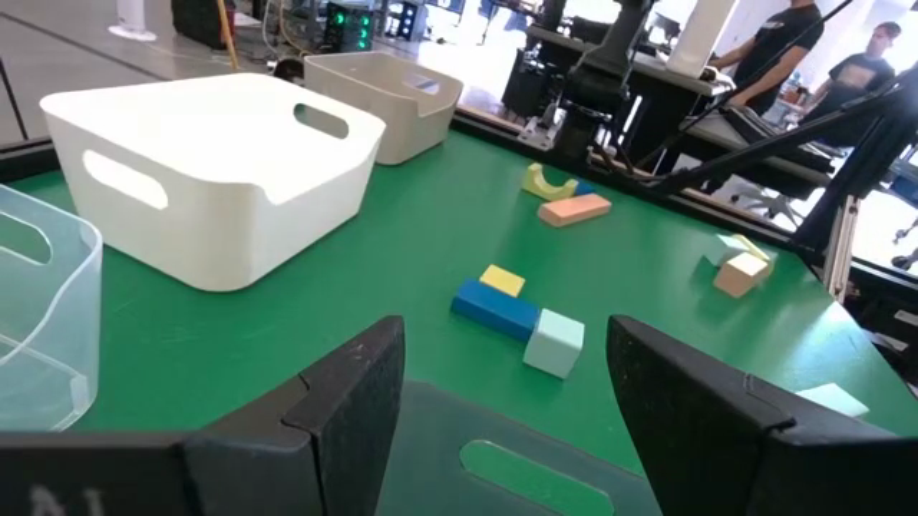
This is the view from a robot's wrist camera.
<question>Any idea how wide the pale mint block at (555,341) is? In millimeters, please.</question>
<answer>About 31mm.</answer>
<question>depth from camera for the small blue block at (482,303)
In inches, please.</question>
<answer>About 13in.</answer>
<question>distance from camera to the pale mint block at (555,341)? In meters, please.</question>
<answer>About 0.30m.</answer>
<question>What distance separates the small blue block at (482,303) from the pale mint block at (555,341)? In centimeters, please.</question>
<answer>About 6cm.</answer>
